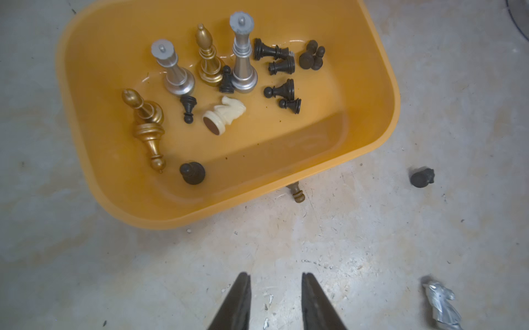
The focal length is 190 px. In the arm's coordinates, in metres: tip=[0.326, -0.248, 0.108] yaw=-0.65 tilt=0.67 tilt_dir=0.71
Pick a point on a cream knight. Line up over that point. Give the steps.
Cream knight: at (224, 114)
Going straight down, the gripper lands at: (254, 243)
Error right in the picture ≈ -0.032 m
Error up in the picture ≈ 0.118 m
Picture right, in the arm's axes = (cos(yaw), sin(yaw)) = (cos(-0.65), sin(-0.65)) = (0.796, -0.605)
Picture up, in the arm's axes = (-sin(yaw), cos(yaw)) = (0.605, 0.796)
Move = error right × picture right + error up × picture up = -0.032 × (0.796, -0.605) + 0.118 × (0.605, 0.796) = (0.046, 0.113) m
Target = tip + move = (0.326, -0.248) + (0.046, 0.113) = (0.372, -0.135) m
Distance to move = √(0.046² + 0.113²) = 0.122 m
Lined up before the move (within 0.02 m)? 0.122 ≥ 0.02, so no
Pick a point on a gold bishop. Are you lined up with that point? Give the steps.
Gold bishop: at (208, 55)
Going straight down, the gripper lands at: (254, 243)
Error right in the picture ≈ -0.046 m
Error up in the picture ≈ 0.162 m
Picture right, in the arm's axes = (cos(yaw), sin(yaw)) = (cos(-0.65), sin(-0.65)) = (0.796, -0.605)
Picture up, in the arm's axes = (-sin(yaw), cos(yaw)) = (0.605, 0.796)
Move = error right × picture right + error up × picture up = -0.046 × (0.796, -0.605) + 0.162 × (0.605, 0.796) = (0.061, 0.157) m
Target = tip + move = (0.326, -0.248) + (0.061, 0.157) = (0.387, -0.091) m
Distance to move = √(0.061² + 0.157²) = 0.168 m
Lined up (within 0.02 m)? 0.168 ≥ 0.02, so no
